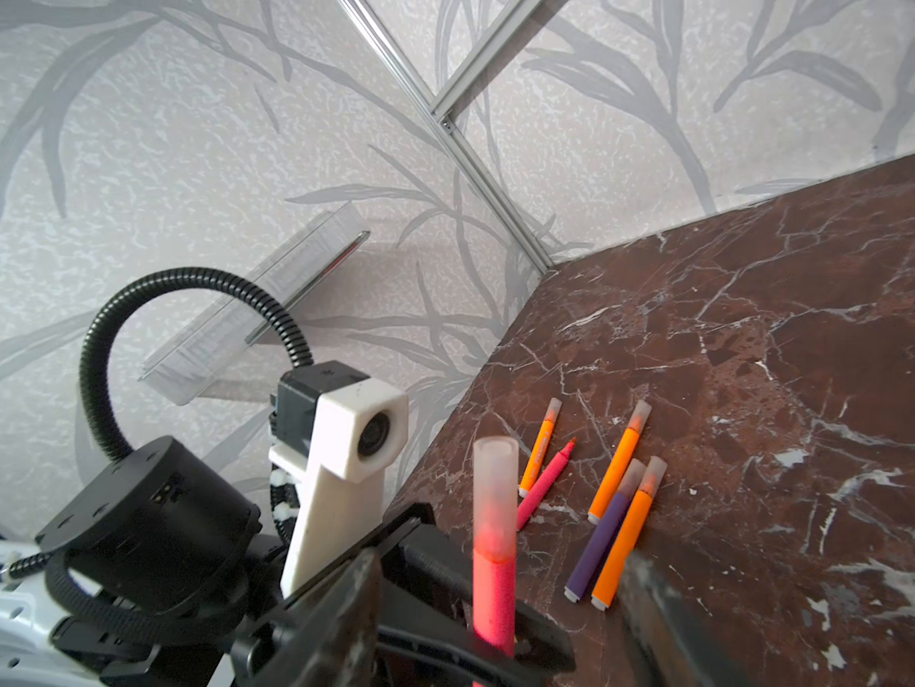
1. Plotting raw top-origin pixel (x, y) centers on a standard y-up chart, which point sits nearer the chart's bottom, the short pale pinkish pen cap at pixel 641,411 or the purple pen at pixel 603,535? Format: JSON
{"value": "the short pale pinkish pen cap"}
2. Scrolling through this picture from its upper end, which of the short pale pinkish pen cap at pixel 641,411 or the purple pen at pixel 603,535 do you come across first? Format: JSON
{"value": "the short pale pinkish pen cap"}
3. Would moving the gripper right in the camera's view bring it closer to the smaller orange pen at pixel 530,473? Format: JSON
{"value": "yes"}
